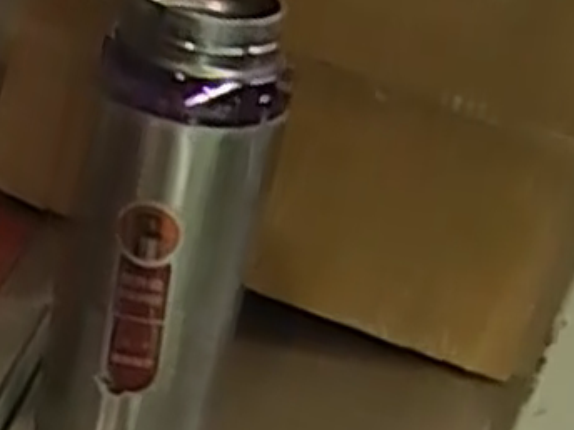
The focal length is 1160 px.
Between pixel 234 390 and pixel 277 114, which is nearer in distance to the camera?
pixel 277 114

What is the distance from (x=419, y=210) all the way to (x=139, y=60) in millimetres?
225

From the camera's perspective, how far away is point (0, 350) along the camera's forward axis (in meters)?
0.537

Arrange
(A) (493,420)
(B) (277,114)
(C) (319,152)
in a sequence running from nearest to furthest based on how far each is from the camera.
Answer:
(B) (277,114)
(C) (319,152)
(A) (493,420)

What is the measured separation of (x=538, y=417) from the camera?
433 millimetres

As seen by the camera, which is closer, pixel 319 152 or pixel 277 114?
pixel 277 114

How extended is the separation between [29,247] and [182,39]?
0.822ft

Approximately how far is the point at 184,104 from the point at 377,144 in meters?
0.179

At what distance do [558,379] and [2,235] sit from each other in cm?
33.2

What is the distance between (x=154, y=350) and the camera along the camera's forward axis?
46.4 cm

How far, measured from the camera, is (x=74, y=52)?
581mm

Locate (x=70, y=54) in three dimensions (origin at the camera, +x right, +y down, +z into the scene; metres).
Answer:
(-0.110, -0.082, 0.583)

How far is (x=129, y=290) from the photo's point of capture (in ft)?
1.477

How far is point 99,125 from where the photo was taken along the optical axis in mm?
442

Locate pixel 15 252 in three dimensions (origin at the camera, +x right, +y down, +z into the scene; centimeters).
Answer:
(-14.8, 2.0, 61.9)

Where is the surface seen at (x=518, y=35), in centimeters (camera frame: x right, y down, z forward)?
(12.3, -9.7, 64.1)

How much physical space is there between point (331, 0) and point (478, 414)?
250mm

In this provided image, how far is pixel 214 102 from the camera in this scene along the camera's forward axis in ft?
1.388

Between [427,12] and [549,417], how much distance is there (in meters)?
0.276

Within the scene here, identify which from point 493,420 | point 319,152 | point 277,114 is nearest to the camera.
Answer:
point 277,114

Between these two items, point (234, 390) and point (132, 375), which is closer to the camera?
point (132, 375)

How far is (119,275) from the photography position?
45.0cm

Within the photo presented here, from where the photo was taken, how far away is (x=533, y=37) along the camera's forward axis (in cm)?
64.3
